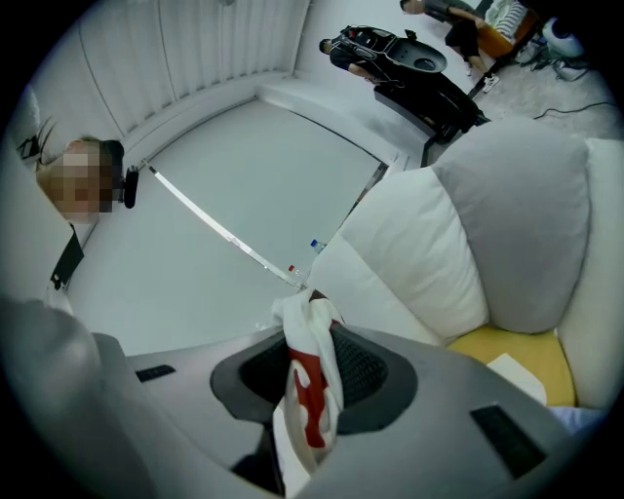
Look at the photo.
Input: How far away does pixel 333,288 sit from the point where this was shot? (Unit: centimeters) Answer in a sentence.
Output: In this image, the depth of pixel 333,288 is roughly 37.7 centimeters.
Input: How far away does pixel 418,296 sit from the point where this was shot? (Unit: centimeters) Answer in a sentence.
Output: In this image, the depth of pixel 418,296 is roughly 24.4 centimeters.
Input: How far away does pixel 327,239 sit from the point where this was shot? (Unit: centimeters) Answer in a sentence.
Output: In this image, the depth of pixel 327,239 is roughly 110.7 centimeters.
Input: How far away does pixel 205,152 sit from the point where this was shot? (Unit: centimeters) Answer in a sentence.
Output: In this image, the depth of pixel 205,152 is roughly 111.9 centimeters.
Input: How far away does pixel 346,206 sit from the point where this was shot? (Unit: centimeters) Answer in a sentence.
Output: In this image, the depth of pixel 346,206 is roughly 125.4 centimeters.
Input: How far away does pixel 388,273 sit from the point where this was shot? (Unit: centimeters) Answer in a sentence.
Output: In this image, the depth of pixel 388,273 is roughly 29.0 centimeters.
